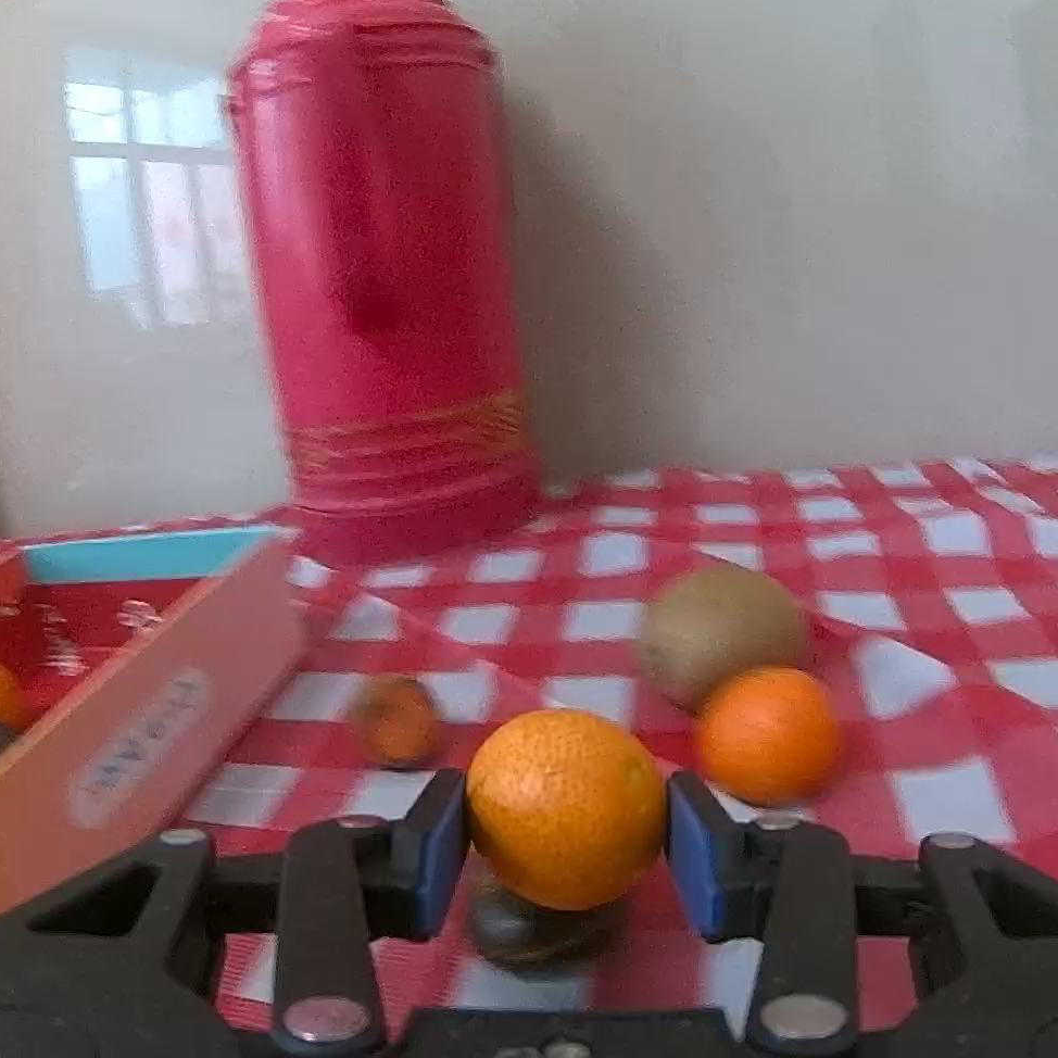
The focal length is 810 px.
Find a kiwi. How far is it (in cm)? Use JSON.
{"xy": [725, 620], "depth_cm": 24.9}
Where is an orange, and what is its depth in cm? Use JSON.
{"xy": [567, 811], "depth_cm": 11.6}
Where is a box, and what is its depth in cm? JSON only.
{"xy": [145, 650], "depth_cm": 22.7}
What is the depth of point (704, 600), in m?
0.255
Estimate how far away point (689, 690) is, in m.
0.248
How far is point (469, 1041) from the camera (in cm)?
5.5
